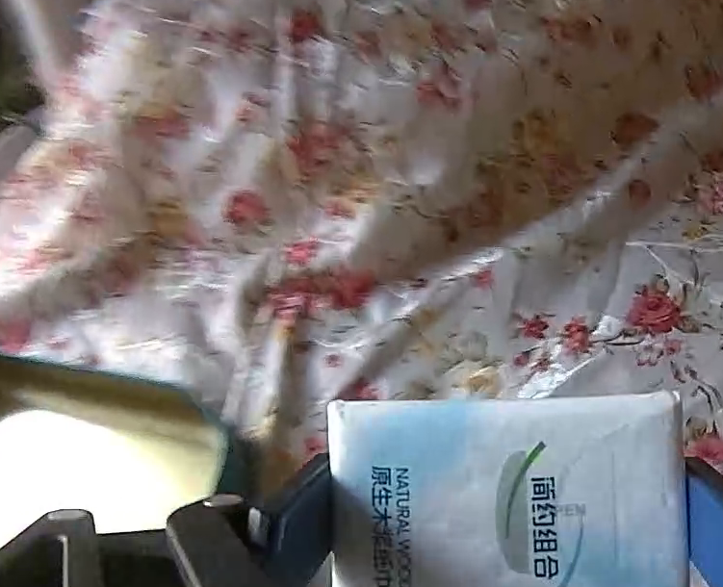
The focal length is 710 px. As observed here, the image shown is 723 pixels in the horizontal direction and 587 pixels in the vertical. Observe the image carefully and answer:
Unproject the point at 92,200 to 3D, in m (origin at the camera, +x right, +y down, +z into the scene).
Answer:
(-0.155, -0.051, 0.389)

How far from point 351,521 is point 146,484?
0.21 meters

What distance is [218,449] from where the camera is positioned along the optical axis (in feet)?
0.97

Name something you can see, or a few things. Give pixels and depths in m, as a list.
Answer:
- white-and-blue tissue pack (507, 518): 0.117 m
- tin (63, 431): 0.330 m

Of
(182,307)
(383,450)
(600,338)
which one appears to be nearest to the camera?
(383,450)

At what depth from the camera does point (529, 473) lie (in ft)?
0.39

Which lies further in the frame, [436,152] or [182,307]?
[182,307]

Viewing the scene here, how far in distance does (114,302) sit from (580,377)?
0.25m

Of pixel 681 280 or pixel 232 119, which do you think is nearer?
pixel 681 280

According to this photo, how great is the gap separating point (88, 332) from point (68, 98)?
141 mm

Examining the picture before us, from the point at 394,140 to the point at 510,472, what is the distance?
228 millimetres

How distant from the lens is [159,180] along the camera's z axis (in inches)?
14.99

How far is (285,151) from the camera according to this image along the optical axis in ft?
1.09

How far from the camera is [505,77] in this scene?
32.0 cm

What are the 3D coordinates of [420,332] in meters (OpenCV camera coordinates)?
(0.025, 0.017, 0.311)

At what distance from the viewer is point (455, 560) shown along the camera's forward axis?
0.12m

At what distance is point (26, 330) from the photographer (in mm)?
382

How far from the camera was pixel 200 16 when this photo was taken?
0.37m
